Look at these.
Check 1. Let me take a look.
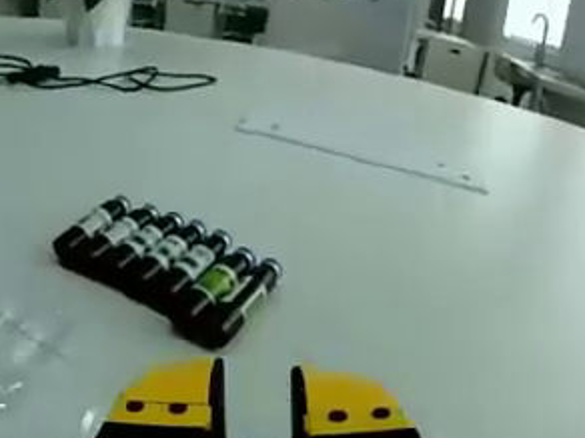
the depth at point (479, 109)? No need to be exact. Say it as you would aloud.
Eighty-two centimetres
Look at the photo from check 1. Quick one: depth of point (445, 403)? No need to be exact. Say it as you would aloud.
Twenty centimetres
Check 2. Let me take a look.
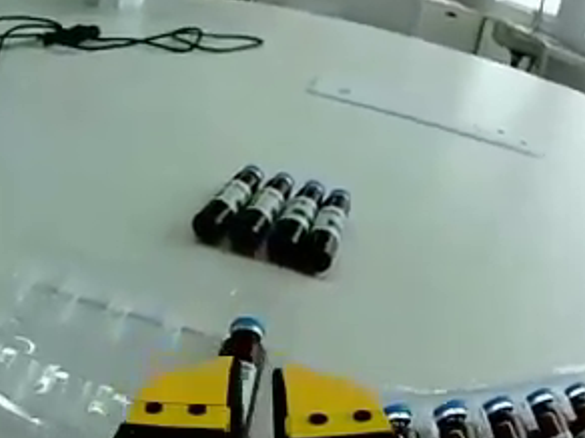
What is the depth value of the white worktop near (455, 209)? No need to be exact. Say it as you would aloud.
Thirty-one centimetres
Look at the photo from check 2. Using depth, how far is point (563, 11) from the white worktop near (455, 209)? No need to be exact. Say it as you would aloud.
Two hundred sixty-four centimetres
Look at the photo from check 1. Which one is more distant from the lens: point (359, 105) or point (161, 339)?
Point (359, 105)
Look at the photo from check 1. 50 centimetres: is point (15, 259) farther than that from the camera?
Nope
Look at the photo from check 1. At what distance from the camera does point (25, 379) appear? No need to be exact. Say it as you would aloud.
Sixteen centimetres
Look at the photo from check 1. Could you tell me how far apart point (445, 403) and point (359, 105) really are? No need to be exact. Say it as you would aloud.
Fifty-five centimetres
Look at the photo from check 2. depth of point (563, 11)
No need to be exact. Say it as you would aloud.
Two hundred two centimetres
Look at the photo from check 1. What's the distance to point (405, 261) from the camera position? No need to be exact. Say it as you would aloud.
Thirty-one centimetres
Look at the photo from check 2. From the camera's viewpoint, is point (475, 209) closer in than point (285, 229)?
Nope
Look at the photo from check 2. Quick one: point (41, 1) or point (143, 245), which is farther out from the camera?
Point (41, 1)
